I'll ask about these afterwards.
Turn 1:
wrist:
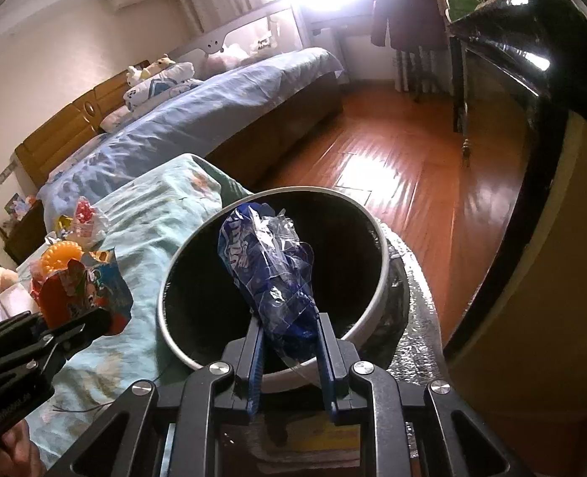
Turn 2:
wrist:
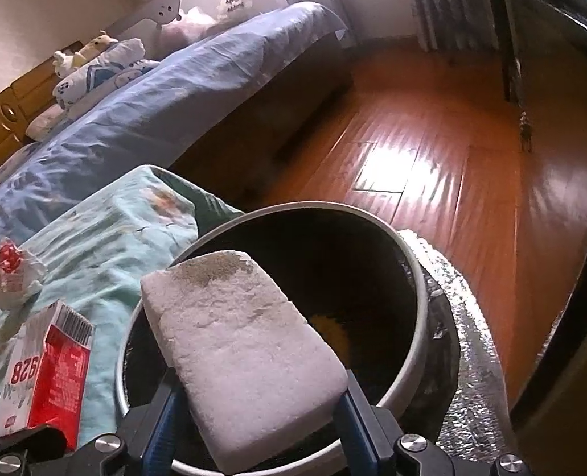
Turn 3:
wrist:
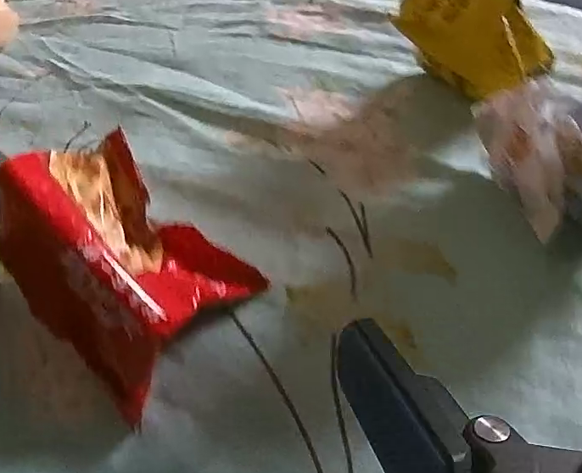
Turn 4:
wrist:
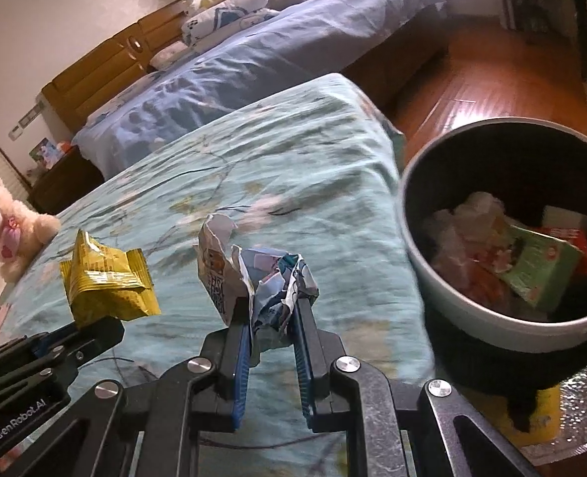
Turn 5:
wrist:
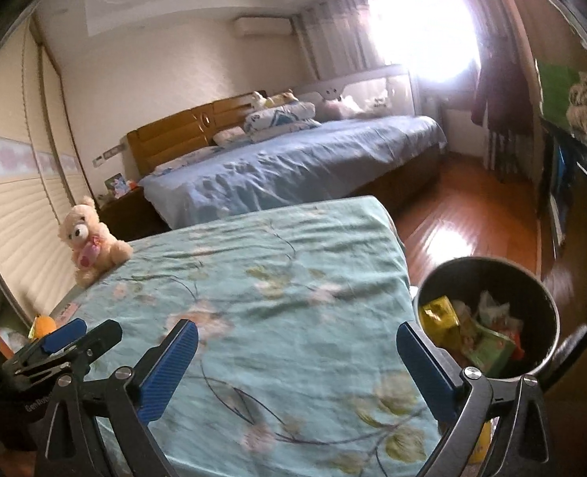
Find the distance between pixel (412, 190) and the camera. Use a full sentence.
Measured from the camera, pixel (412, 190) is 137.9 centimeters away.
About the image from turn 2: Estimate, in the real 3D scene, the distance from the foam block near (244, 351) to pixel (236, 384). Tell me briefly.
Straight-line distance, the foam block near (244, 351) to pixel (236, 384): 1.2 centimeters.
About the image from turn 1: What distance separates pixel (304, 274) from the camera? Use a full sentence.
Looking through the camera, pixel (304, 274) is about 12.8 centimeters away.
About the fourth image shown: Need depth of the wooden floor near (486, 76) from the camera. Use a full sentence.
The scene depth at the wooden floor near (486, 76) is 110.8 centimeters.
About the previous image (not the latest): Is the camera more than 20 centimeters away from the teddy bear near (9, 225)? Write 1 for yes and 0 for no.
1
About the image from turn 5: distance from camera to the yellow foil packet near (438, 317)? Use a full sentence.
The distance between the camera and the yellow foil packet near (438, 317) comes out to 22.5 centimeters.
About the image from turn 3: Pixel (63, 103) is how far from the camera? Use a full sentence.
The estimated depth of pixel (63, 103) from the camera is 25.1 centimeters.
